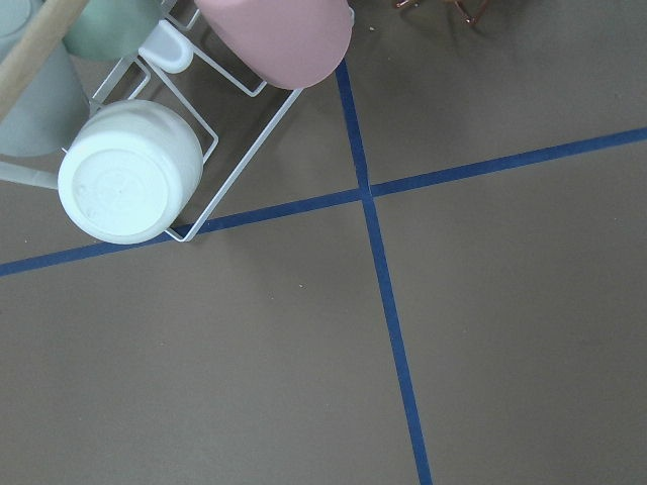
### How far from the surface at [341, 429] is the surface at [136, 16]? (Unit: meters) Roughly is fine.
approx. 0.33 m

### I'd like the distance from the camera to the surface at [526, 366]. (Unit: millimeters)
approx. 374 mm

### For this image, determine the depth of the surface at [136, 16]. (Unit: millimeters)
approx. 286 mm

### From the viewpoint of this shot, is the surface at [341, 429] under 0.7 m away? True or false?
true

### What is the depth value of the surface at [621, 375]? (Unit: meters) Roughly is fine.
approx. 0.37 m

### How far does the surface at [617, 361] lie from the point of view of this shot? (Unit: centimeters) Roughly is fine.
approx. 37 cm

